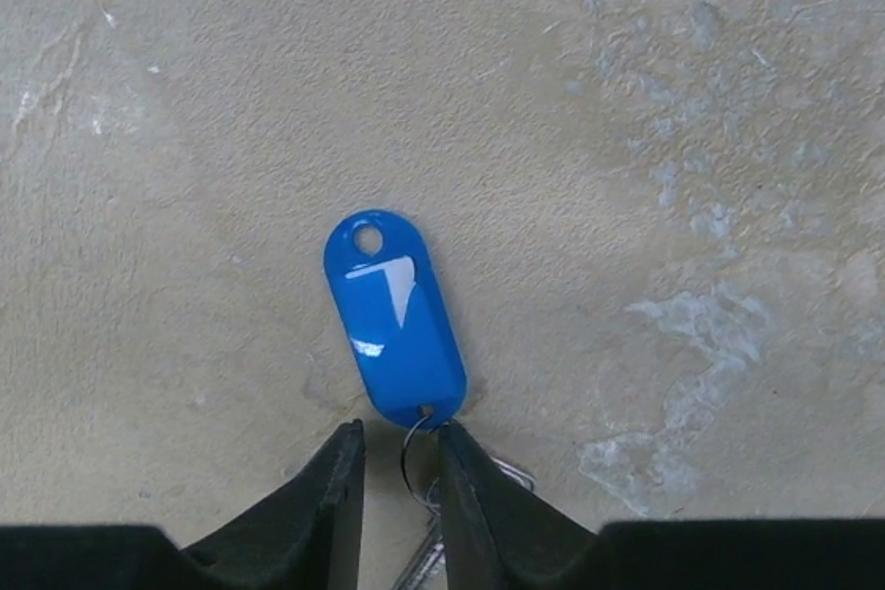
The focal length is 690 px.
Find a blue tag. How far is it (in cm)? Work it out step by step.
Location: (381, 274)
Edges: (359, 212), (433, 427)
Apparent size = √((433 − 359)² + (427 − 212)²) = 227 px
True size ≈ 5.0 cm
Depth = focal length × true size ÷ apparent size = 690 × 5.0 ÷ 227 = 15.2 cm
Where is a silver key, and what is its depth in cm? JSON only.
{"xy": [424, 568], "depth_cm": 16.5}
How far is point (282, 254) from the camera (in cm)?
14.5
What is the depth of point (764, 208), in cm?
14.6
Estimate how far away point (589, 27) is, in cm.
13.5
